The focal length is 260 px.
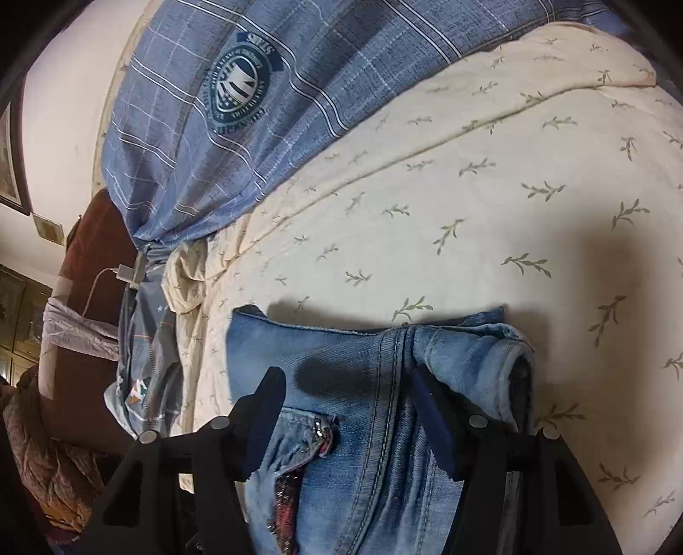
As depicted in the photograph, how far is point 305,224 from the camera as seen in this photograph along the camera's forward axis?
260 mm

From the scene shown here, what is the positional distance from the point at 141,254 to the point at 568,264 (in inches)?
32.38

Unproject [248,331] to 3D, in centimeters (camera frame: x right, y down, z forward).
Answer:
(-7.4, 2.4, 18.9)

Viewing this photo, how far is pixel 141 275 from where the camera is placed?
54.6cm

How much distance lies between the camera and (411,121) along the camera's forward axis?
0.185 metres

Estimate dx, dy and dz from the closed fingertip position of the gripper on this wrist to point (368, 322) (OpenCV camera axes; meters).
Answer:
(0.013, -0.022, 0.036)

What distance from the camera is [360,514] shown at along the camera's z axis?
0.318 ft

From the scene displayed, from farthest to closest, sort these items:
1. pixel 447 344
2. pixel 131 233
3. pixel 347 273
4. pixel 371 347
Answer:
pixel 131 233 → pixel 347 273 → pixel 371 347 → pixel 447 344

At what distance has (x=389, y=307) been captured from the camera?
0.516ft

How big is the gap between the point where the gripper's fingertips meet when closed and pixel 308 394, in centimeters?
2.9

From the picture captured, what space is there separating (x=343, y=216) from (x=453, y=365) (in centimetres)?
16.3

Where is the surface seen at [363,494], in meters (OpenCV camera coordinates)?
(0.009, 0.094, 0.101)

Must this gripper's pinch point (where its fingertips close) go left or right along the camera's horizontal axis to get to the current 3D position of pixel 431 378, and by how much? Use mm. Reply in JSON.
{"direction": "right", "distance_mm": 35}

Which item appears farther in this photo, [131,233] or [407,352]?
[131,233]

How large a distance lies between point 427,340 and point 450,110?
18.3cm

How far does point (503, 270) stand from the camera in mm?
115

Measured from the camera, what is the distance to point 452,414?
3.09 inches

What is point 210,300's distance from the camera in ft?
1.373

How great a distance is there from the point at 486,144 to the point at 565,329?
127mm

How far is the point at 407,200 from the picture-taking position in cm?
17.3

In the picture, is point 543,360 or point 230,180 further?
point 230,180

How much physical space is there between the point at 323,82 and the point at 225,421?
0.327 metres

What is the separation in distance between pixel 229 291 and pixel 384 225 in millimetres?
283

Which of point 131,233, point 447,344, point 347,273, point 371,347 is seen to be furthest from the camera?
point 131,233

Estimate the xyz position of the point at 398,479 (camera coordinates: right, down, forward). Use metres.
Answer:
(0.025, 0.083, 0.099)

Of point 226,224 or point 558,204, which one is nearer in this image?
point 558,204

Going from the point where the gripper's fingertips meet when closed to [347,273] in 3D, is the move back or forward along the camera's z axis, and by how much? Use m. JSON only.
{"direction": "forward", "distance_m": 0.064}
